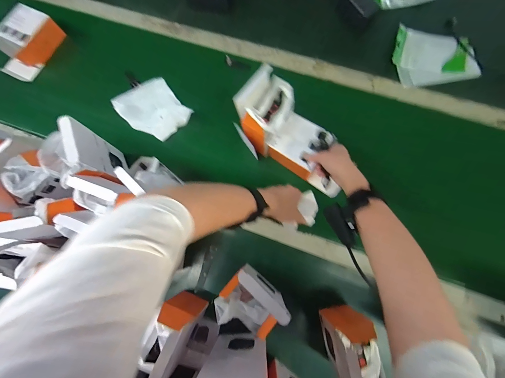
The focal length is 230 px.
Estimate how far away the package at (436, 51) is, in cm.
59.6
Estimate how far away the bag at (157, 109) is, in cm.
59.6
